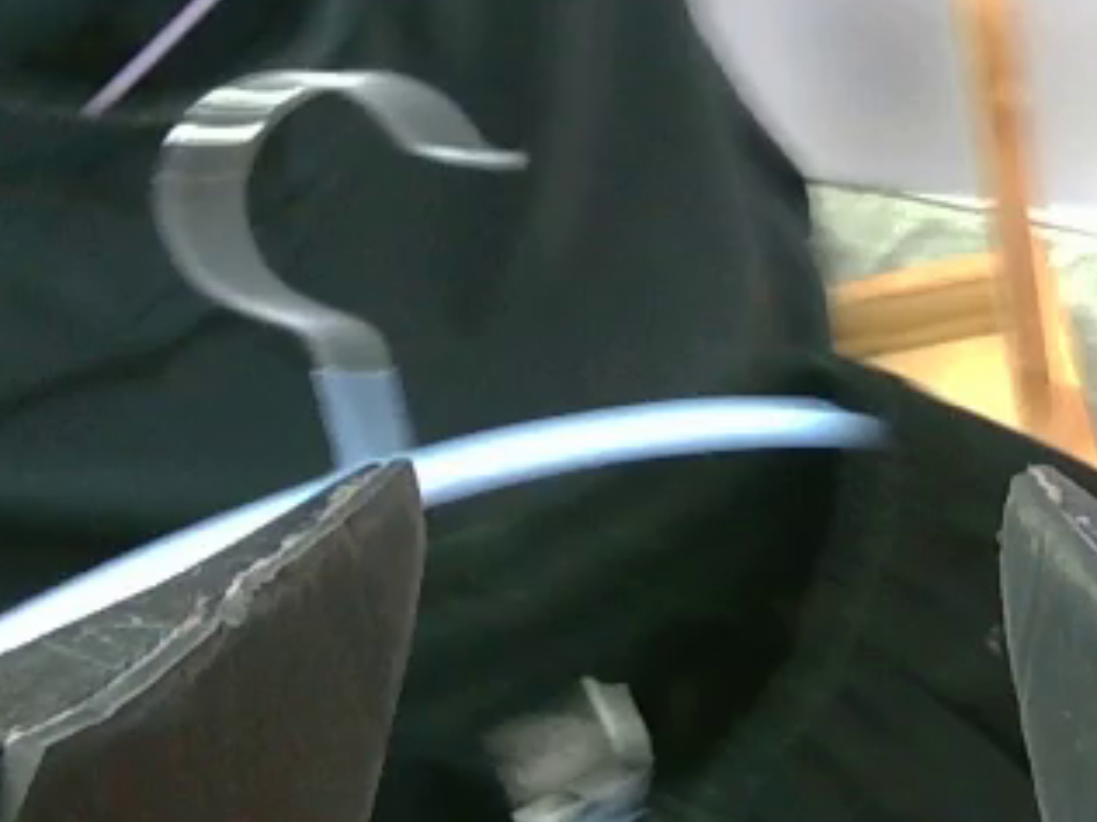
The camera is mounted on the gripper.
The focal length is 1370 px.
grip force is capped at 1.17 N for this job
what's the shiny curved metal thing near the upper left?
a hanger hook
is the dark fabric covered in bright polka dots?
no, it looks plain
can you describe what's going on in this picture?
a light blue clothes hanger with a metal hook is sitting in the neck of a dark garment, with a pale tag showing inside the collar. two worn, dark gripper fingers reach in from the bottom, one of them right by the hanger. off to the right there's some wood and a pale greenish surface in the background.
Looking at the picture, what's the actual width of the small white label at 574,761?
I'd put it at 3.7 centimetres.
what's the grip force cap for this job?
the grip force is capped at 1.17 N.
